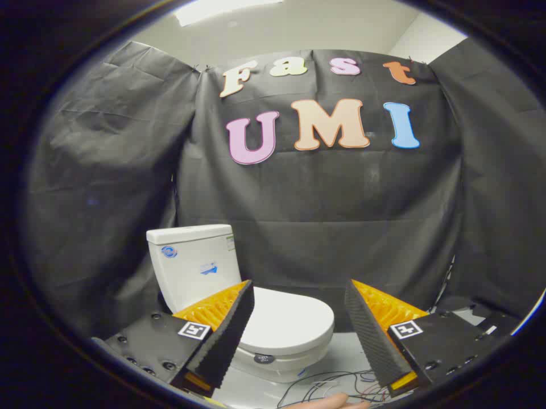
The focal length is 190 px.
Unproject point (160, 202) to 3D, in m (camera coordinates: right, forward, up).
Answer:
(-0.612, 0.878, 0.019)

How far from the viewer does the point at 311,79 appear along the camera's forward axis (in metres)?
0.768

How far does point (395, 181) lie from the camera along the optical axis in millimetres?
713

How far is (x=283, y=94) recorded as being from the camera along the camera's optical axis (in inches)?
31.79

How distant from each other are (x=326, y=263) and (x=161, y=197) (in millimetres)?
932

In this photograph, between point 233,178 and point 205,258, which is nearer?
point 205,258

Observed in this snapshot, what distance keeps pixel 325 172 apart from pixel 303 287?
0.639 metres

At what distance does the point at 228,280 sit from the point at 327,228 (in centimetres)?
49.5

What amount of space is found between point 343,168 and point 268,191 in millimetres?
364

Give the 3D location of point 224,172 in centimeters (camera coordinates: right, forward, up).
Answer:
(-25.7, 94.0, 18.7)

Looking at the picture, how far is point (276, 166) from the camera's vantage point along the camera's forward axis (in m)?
0.859

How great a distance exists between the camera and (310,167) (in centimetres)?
80.9

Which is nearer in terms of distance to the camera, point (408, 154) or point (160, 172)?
point (408, 154)

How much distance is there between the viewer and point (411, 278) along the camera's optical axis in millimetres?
666

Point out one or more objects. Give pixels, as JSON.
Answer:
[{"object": "pale floor", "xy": [346, 355]}, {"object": "bowl", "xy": [272, 363]}, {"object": "light", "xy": [220, 8]}]

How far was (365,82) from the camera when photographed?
2.297 feet

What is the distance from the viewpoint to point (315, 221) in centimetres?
82.4

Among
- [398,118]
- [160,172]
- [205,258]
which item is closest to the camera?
[205,258]
